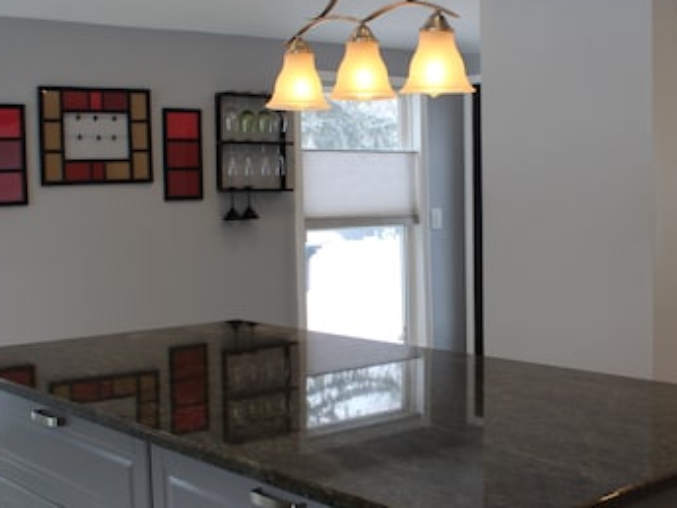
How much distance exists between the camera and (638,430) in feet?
5.99

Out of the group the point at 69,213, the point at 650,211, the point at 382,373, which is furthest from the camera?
the point at 69,213

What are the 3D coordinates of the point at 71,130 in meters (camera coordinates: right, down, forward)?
(-1.29, -0.60, 4.95)

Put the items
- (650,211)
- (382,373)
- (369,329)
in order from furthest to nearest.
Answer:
(369,329)
(650,211)
(382,373)

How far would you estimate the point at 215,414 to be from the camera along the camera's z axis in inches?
81.0

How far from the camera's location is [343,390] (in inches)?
88.7

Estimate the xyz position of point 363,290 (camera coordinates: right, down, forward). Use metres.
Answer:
(0.15, 0.22, 6.07)

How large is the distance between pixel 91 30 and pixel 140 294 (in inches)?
52.5

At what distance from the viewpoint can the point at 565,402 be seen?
2090 mm

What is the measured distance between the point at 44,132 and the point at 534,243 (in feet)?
8.17

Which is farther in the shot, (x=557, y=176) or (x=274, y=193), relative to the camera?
(x=274, y=193)

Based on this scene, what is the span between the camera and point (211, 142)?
5.37 meters

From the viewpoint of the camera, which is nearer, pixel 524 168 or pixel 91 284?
pixel 524 168

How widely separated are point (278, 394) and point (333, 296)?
3724 millimetres

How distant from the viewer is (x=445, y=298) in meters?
6.35

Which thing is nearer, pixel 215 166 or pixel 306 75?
pixel 306 75

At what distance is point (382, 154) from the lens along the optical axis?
6.05 metres

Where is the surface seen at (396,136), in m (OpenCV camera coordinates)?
(0.36, -0.73, 6.18)

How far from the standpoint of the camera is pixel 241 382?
2.37 meters

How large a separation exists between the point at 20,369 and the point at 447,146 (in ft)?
13.2

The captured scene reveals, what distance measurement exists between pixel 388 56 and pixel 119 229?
1.96 m

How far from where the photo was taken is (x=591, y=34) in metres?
3.44

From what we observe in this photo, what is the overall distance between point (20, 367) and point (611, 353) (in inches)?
76.7
